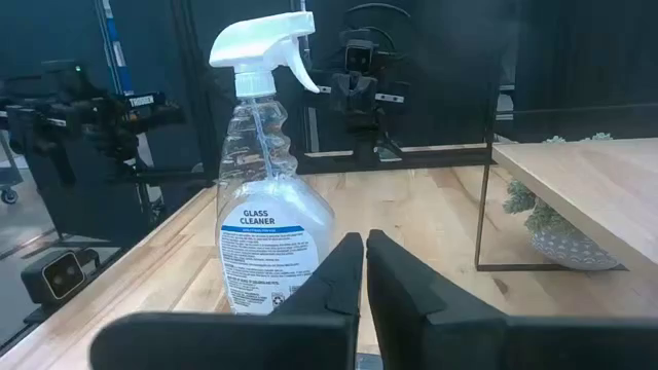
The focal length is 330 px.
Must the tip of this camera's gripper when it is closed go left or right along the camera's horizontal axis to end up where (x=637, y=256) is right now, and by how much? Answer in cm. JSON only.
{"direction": "right", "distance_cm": 13.2}

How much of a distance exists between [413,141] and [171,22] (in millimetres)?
572

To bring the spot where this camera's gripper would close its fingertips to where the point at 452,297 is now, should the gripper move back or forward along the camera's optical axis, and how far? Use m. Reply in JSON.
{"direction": "back", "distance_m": 0.046}

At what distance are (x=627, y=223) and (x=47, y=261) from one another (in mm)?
523

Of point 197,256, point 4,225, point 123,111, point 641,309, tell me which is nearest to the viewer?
point 641,309

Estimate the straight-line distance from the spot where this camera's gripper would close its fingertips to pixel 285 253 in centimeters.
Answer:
18.4

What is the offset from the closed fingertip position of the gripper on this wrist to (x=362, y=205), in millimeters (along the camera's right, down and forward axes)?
(44, 13, 474)

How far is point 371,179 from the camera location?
704mm

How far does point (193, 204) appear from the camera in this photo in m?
0.656

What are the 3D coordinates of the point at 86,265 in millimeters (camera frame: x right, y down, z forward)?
(-313, 101, 422)

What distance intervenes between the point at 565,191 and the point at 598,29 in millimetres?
628

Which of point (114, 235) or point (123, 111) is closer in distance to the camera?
point (123, 111)

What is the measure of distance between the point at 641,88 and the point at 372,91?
1.865ft

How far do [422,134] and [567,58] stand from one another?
0.315 meters

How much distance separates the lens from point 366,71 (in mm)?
579

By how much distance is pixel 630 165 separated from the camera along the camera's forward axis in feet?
0.820

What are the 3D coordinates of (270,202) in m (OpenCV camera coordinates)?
(-0.049, 0.013, 0.272)

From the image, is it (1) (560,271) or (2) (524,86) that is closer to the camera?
(1) (560,271)

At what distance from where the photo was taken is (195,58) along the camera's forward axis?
69.9 cm

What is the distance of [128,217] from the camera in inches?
73.82

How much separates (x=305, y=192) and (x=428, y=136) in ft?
1.789

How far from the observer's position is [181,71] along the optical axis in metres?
0.705

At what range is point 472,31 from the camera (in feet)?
2.198

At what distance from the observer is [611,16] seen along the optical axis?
24.64 inches

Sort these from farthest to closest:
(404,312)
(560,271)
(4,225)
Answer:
(4,225) → (560,271) → (404,312)

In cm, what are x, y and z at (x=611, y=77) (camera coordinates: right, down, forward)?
(56.4, -22.0, 66.3)

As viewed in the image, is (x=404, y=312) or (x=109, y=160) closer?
(x=404, y=312)
